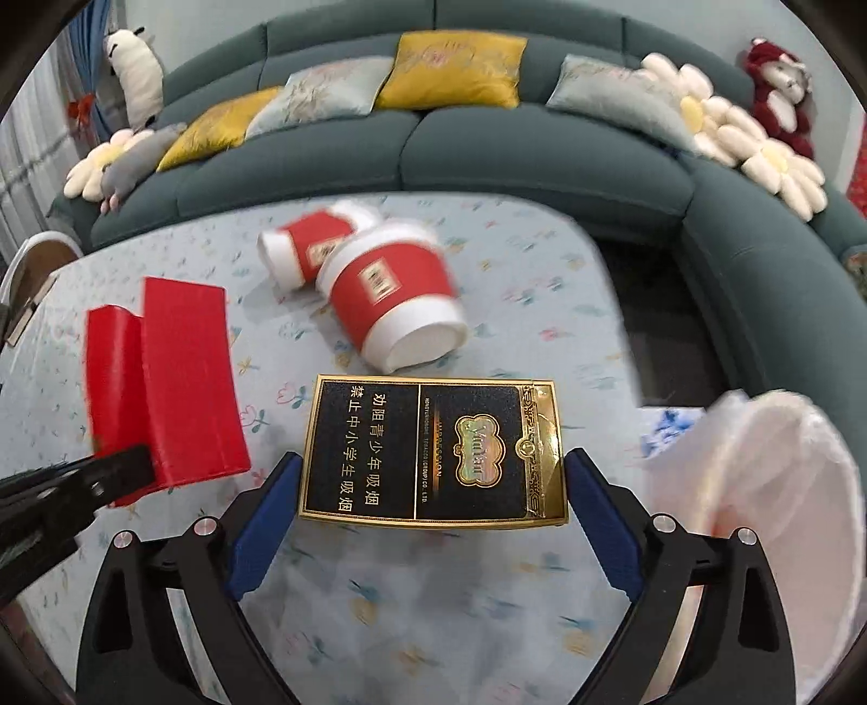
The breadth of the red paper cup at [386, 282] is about 7.0 cm.
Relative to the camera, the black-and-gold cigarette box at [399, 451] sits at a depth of 11.0 cm.
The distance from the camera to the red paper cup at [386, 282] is 17.8 cm.
